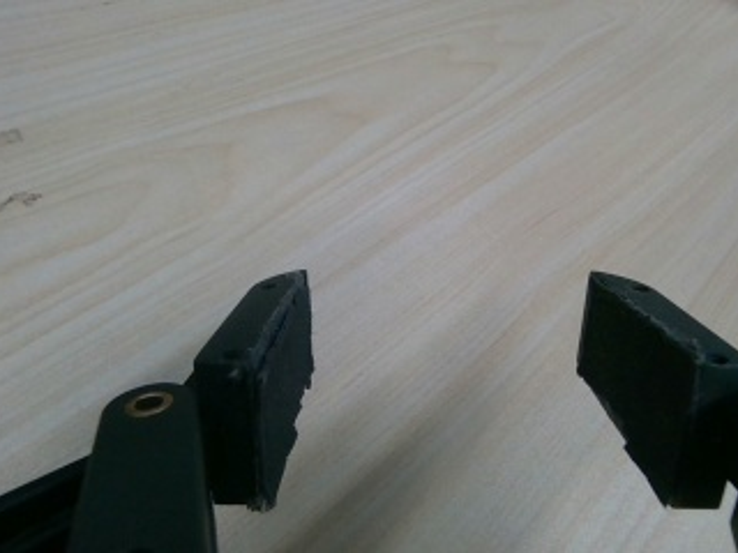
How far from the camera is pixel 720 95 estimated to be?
0.843 ft

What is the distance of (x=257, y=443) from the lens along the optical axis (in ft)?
0.223

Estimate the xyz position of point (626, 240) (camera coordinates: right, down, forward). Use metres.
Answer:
(0.098, -0.014, 0.183)

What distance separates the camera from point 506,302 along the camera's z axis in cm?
15.8

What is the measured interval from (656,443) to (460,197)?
0.119 metres

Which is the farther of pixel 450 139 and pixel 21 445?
pixel 450 139

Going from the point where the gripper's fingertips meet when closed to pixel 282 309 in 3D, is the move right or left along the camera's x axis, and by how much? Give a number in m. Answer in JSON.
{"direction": "left", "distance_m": 0.031}

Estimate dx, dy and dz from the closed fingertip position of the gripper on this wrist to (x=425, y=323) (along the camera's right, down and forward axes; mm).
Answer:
(0, 7, 37)

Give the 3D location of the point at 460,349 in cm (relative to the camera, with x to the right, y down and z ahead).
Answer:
(2.7, 2.1, 14.6)

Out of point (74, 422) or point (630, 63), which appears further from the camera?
point (630, 63)

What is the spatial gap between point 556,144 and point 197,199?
5.74 inches

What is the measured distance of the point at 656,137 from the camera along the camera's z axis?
0.225 m

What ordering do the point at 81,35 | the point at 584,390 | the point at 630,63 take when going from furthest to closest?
the point at 630,63
the point at 81,35
the point at 584,390

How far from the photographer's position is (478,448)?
131mm

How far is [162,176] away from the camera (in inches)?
6.45

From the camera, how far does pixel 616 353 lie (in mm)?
88

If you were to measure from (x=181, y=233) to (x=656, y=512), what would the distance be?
0.508ft

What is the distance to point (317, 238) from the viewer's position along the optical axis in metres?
0.160

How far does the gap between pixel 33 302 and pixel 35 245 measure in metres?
0.019

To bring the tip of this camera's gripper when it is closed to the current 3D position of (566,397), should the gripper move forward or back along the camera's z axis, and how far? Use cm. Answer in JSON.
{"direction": "forward", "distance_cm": 3.1}

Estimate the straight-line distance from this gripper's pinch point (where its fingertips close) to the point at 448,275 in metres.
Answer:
0.049

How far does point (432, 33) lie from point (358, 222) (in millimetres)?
127

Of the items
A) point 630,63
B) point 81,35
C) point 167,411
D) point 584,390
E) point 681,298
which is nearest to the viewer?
point 167,411

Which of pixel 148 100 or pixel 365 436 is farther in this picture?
pixel 148 100

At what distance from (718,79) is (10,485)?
350mm

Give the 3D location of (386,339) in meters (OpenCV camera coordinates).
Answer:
(0.005, 0.018, 0.144)

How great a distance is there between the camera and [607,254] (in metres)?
0.177
